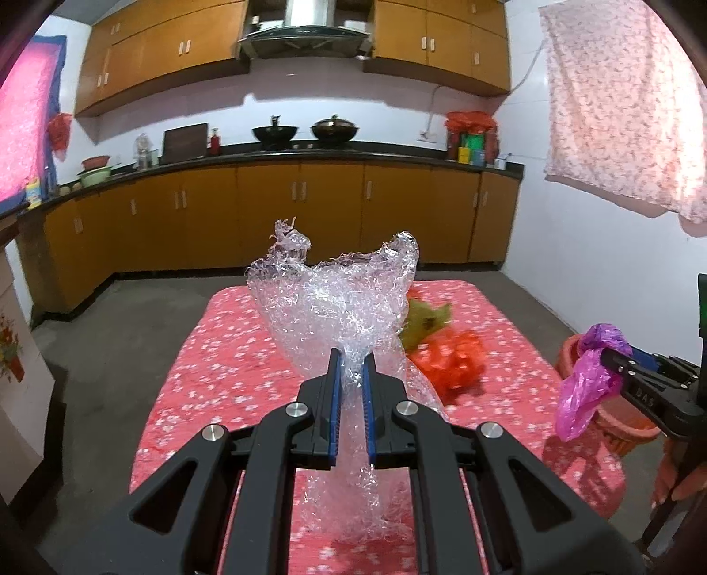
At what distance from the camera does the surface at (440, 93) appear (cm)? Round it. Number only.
175
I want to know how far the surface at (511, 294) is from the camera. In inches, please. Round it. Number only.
63
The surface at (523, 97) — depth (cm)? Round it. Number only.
133
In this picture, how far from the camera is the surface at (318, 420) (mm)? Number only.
74
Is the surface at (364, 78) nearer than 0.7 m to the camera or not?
no
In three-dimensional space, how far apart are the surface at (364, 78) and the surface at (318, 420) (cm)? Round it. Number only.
228
